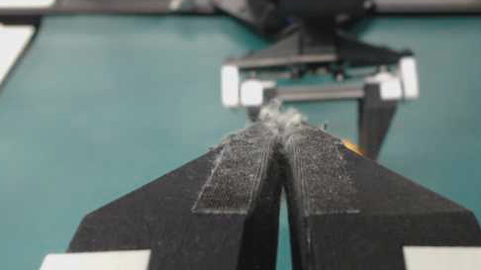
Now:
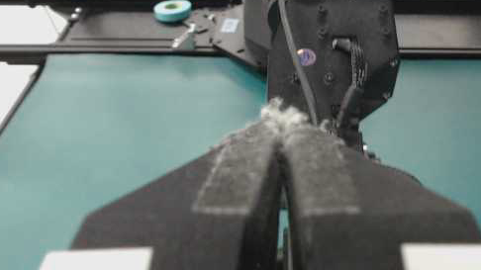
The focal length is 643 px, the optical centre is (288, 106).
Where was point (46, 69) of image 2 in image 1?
[42, 30]
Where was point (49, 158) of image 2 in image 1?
[47, 120]
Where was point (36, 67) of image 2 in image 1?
[32, 28]
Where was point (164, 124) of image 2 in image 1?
[165, 84]
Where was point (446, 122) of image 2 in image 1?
[456, 79]
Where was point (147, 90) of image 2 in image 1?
[147, 51]
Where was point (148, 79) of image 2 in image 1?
[148, 40]
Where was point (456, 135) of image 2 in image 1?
[466, 92]
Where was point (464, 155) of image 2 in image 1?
[475, 112]
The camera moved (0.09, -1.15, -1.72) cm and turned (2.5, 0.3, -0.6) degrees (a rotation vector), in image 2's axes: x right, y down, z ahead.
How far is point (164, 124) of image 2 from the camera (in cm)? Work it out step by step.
Match in image 1: (165, 84)
Lens distortion: small
With the camera's turn undone = (165, 84) rotated by (-2.5, -0.3, 0.6) degrees = (162, 111)
Parallax in y = 111 - 124 = -13 px
Pixels from centre = 111 - 106 = 5 px
Depth = (focal length · move down - pixels from centre · move ahead) / parallax = (643 · (-1.15) - 5 · (-1.72)) / (-13) = (-739.45 - (-8.6)) / (-13) = -730.85 / (-13) = 56.2 cm
